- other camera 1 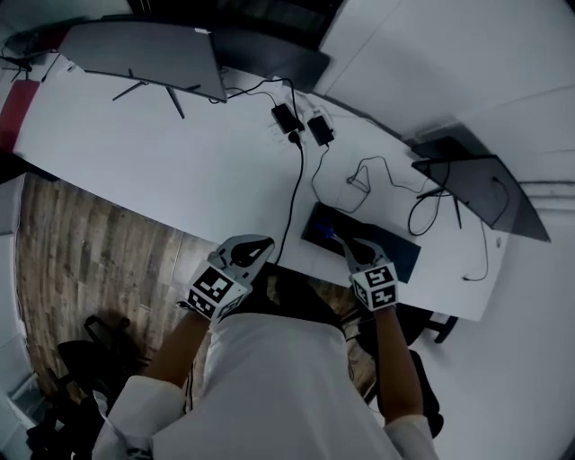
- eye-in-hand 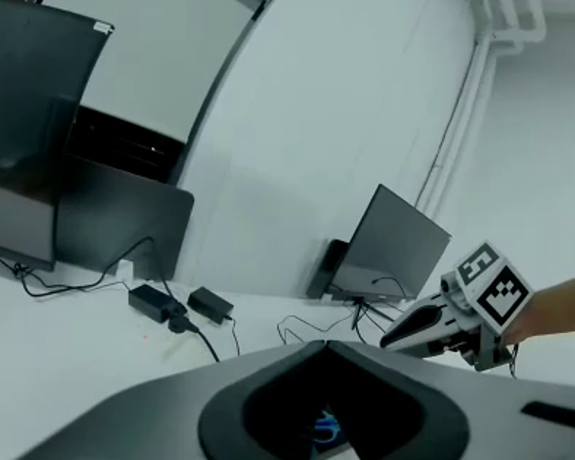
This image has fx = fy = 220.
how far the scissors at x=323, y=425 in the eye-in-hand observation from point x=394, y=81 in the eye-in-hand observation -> Close to 113.2 cm.
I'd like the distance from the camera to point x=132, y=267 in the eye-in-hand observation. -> Estimated at 48.4 cm.
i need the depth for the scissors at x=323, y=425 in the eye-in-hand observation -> Somewhere near 29.2 cm.
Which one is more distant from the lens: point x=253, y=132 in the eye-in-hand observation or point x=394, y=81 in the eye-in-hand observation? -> Point x=394, y=81 in the eye-in-hand observation lies farther out.
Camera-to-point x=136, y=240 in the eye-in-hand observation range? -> 47.8 cm from the camera.
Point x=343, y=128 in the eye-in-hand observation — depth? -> Depth: 72.9 cm.
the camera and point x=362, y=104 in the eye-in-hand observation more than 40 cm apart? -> Yes
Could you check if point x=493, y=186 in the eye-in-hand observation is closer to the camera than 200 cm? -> Yes
